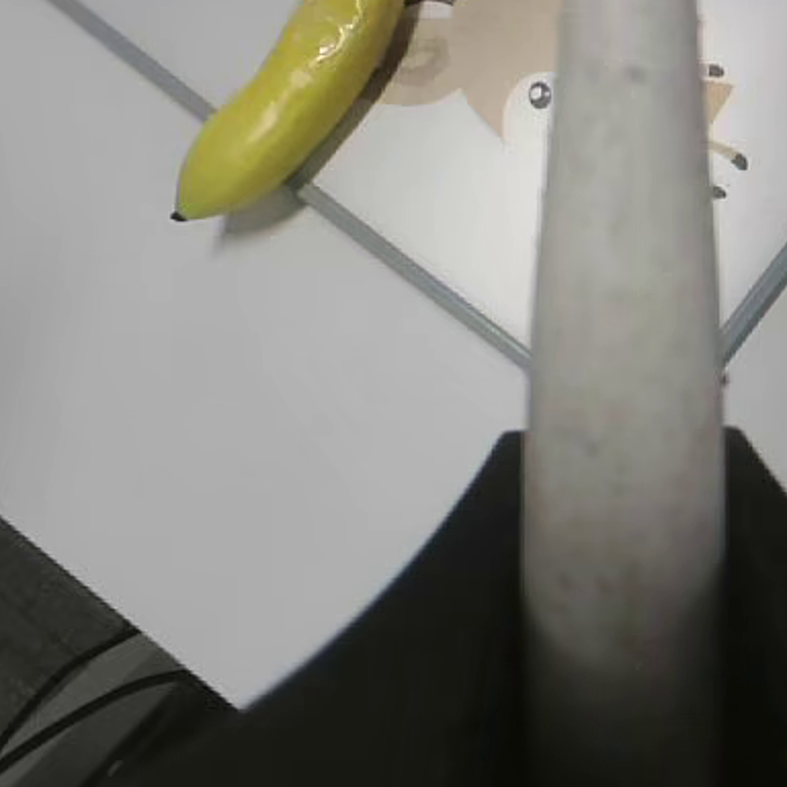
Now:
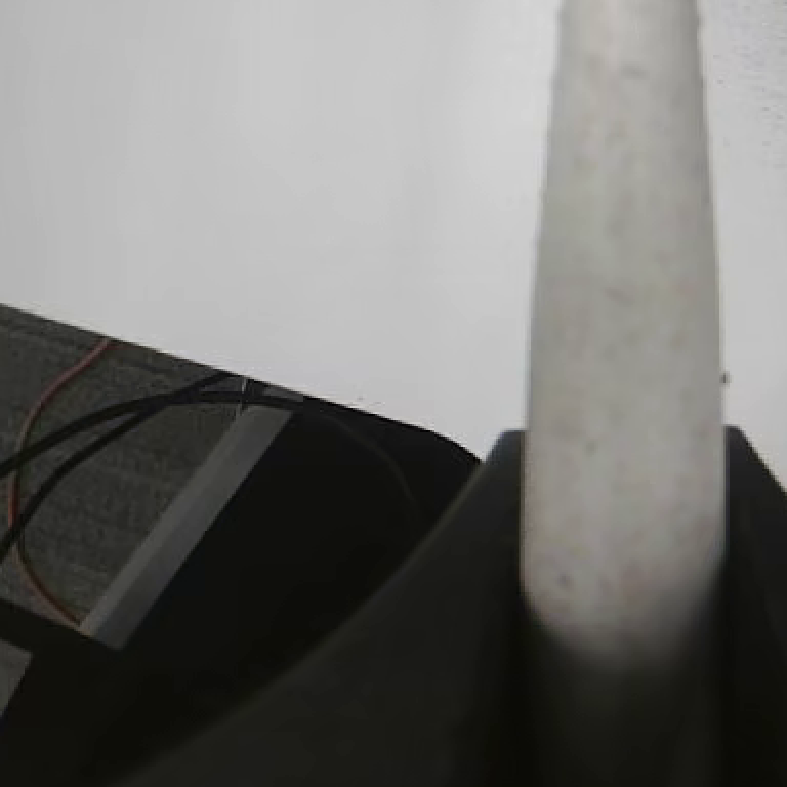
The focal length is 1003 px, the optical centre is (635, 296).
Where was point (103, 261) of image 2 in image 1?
[241, 642]
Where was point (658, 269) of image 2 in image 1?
moved
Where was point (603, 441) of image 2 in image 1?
moved
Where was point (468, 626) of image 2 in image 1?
on the gripper
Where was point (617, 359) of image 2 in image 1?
moved
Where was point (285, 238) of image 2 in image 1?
hidden
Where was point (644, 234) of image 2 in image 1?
moved
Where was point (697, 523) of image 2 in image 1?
moved
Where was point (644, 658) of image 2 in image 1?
moved
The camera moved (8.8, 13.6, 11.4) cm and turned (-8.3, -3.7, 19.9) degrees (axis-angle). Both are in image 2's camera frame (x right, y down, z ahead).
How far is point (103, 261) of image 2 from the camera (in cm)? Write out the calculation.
Same point in image 1: (241, 642)
Lens distortion: small
Corrected for the turn = (241, 642) rotated by (8.3, 3.7, -19.9) degrees = (436, 578)
Shift in x = 436 - 103 = 333 px
Pixels from centre = 436 - 635 = -199 px
Depth = (focal length * move right - pixels from centre * move ahead) / shift = (1003 * 8.8 - (-199) * 11.4) / 333 = (8826.4 - (-2268.6)) / 333 = 11095 / 333 = 33.3 cm
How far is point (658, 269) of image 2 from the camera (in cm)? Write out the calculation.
Same point in image 1: it moved, so can't triangulate
Estimated depth ≈ 8.9 cm
